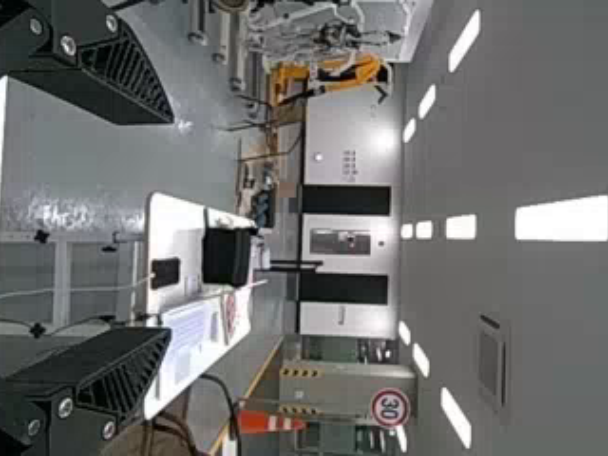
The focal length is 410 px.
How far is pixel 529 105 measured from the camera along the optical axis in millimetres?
3373

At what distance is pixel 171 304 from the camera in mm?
1210

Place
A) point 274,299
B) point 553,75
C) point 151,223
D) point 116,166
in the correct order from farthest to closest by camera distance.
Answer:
1. point 274,299
2. point 553,75
3. point 116,166
4. point 151,223

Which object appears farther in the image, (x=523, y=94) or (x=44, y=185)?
(x=523, y=94)

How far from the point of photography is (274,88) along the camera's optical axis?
6.15 m

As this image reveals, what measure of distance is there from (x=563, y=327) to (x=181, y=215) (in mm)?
2671

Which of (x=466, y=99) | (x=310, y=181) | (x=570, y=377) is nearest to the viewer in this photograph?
(x=570, y=377)

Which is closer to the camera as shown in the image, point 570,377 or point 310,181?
point 570,377

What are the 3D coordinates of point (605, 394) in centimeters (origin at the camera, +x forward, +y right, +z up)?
(224.7, 170.1, -94.3)

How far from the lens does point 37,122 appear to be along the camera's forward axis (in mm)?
1619

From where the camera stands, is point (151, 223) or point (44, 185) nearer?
point (151, 223)

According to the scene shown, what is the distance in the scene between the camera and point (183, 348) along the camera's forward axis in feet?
4.14

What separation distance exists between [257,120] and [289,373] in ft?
16.07

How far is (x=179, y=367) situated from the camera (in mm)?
1249

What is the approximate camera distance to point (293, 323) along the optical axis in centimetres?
899.6

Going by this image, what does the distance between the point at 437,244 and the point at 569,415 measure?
3.96 m

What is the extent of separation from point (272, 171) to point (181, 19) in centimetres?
310.3

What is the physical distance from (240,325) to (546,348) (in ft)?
7.64

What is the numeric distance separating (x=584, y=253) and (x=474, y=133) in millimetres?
2642

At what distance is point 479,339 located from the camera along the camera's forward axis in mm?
4255

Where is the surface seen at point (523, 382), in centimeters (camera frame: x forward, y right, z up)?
(328.6, 179.5, -127.1)

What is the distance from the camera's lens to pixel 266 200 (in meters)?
5.63

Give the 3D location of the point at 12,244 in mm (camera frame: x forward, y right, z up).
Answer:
(1516, -1057, -59)
